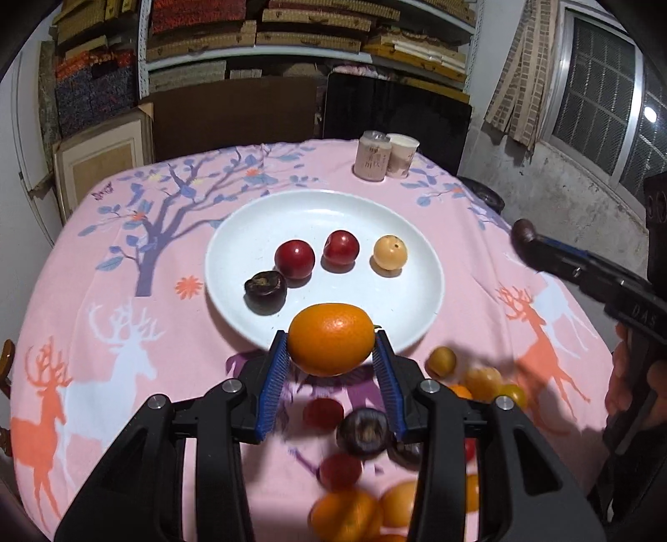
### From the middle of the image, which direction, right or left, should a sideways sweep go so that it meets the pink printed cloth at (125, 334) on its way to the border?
left

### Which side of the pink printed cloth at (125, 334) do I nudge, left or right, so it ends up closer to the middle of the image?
left

